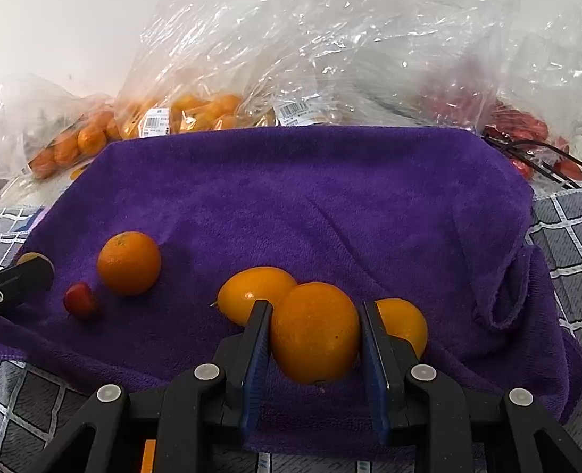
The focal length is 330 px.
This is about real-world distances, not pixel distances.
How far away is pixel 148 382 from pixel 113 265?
0.275 feet

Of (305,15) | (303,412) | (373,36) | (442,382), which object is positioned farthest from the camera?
(305,15)

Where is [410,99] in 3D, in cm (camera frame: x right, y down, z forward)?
(9.5, -11.1, 23.5)

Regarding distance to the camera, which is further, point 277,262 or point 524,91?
point 524,91

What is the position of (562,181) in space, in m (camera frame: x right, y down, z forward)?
(0.226, -0.045, 0.202)

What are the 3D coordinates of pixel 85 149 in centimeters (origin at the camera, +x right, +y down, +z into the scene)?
(-26.1, -10.6, 34.6)

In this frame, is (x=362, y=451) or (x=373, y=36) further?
(x=373, y=36)

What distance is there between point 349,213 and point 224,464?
0.546ft

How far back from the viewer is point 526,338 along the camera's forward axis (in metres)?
0.11

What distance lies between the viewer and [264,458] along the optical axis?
0.12 meters

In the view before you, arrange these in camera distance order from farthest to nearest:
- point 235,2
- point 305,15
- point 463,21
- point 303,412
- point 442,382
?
point 235,2
point 305,15
point 463,21
point 303,412
point 442,382

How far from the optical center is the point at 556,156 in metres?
0.22

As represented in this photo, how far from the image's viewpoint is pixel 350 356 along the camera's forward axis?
9.9 cm

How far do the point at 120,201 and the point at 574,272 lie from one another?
0.35 meters

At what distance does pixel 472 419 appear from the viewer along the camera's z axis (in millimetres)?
61

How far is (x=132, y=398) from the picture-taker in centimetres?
7.2

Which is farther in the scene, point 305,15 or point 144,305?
point 305,15

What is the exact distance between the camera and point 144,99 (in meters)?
0.32

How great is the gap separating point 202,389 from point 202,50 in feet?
1.06

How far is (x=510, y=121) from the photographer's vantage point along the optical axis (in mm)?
235

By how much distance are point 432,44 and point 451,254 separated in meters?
0.15

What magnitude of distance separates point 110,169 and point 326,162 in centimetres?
19.4

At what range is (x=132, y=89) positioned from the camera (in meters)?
0.32
